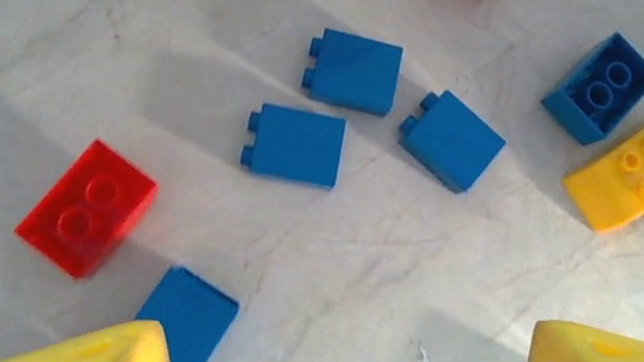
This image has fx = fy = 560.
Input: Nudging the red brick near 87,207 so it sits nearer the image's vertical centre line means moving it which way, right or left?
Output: Right.
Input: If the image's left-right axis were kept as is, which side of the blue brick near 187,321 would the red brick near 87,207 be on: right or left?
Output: Left.
